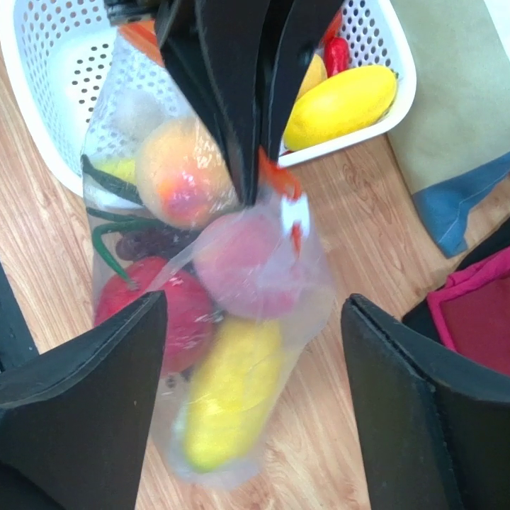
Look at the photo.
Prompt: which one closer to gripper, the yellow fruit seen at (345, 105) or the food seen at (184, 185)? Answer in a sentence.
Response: Out of the yellow fruit seen at (345, 105) and the food seen at (184, 185), the TCP is closer to the food.

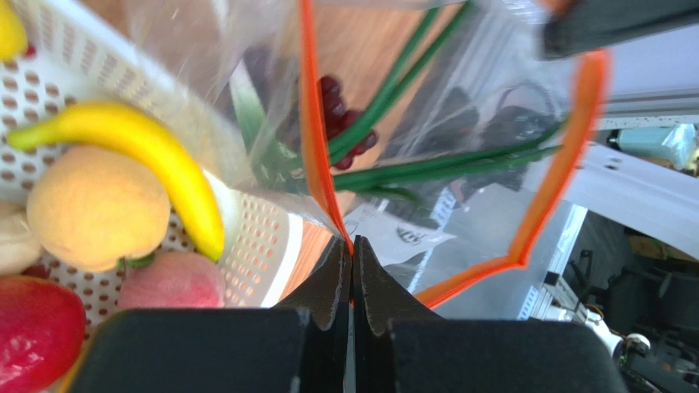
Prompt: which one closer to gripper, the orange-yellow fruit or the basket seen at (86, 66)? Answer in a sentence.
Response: Out of the orange-yellow fruit and the basket, the TCP is closer to the orange-yellow fruit.

